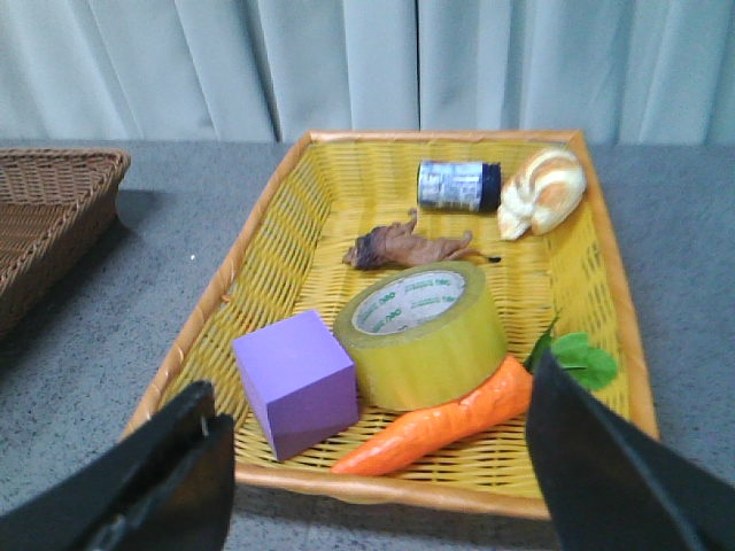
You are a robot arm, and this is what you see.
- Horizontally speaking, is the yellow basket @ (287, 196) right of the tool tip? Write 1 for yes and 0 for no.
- 0
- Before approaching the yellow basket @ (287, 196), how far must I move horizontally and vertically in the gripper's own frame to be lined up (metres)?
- It's 0.077 metres left and 0.057 metres down.
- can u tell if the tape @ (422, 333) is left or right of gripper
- Confirmed: right.
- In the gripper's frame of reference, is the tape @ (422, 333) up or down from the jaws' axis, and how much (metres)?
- The up/down offset of the tape @ (422, 333) from the tool axis, in the gripper's frame, is 0.086 metres down.
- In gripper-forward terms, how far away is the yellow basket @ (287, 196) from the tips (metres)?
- 0.417 metres.
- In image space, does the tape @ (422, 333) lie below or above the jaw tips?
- In the picture, the tape @ (422, 333) is above the jaw tips.
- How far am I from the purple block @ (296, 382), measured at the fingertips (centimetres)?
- 21.3 centimetres from the fingertips.
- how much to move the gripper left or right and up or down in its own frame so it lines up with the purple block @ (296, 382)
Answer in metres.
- It's 0.042 metres left and 0.107 metres down.
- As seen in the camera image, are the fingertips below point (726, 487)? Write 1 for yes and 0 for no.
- 0.
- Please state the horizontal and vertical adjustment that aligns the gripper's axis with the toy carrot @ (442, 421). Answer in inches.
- It's 1.7 inches right and 5.4 inches down in the gripper's frame.
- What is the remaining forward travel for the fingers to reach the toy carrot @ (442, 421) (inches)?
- About 7.4 inches.
